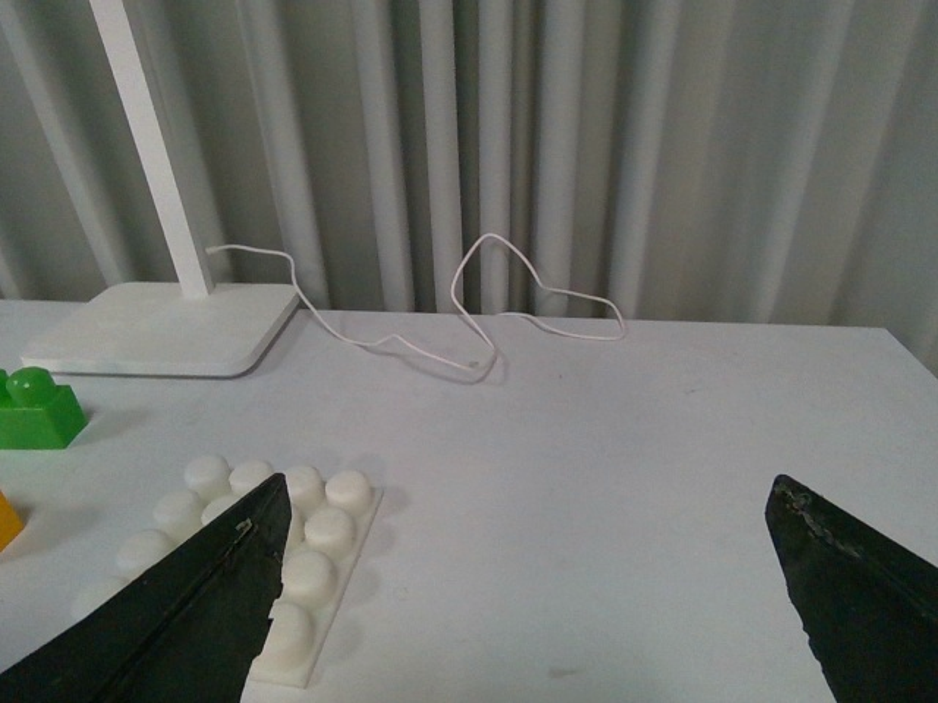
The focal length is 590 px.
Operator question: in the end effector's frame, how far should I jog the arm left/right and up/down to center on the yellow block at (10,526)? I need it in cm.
Left by 28.4 cm, then down by 19.1 cm.

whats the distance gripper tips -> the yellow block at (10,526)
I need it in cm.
38.4 cm.

